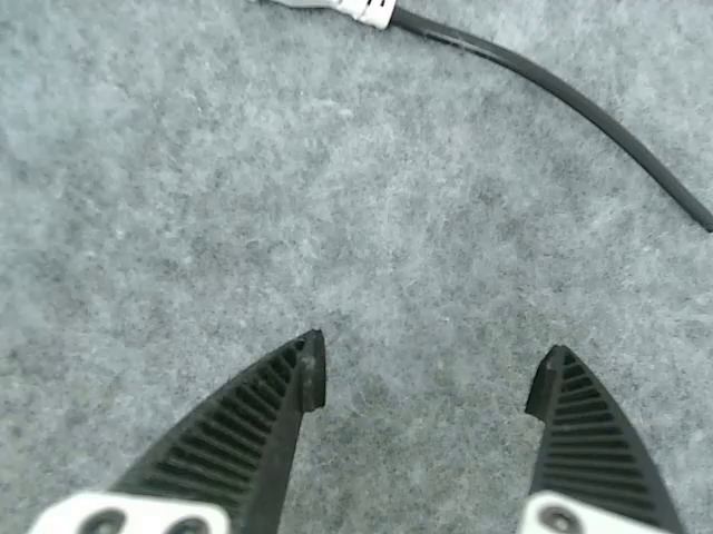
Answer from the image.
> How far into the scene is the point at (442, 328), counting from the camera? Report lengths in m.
0.140 m.
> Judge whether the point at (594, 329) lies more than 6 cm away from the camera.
Yep.
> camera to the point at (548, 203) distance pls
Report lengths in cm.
14.8 cm.
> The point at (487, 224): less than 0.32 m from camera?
Yep.
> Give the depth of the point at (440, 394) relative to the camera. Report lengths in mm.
139 mm.
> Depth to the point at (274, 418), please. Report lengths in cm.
9.4 cm.
